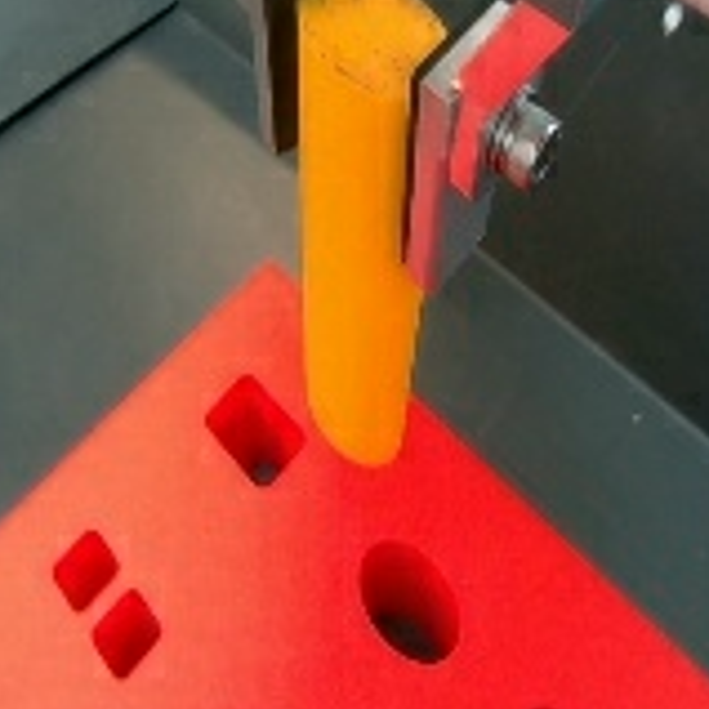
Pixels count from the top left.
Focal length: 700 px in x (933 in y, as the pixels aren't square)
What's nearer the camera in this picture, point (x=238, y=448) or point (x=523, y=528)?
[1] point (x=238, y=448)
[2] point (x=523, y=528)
2
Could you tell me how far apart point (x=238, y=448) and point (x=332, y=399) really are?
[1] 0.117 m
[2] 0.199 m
1
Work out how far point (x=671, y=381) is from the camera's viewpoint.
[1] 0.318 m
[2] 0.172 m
1
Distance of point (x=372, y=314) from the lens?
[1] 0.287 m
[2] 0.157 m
2
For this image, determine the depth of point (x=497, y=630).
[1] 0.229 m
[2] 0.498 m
1
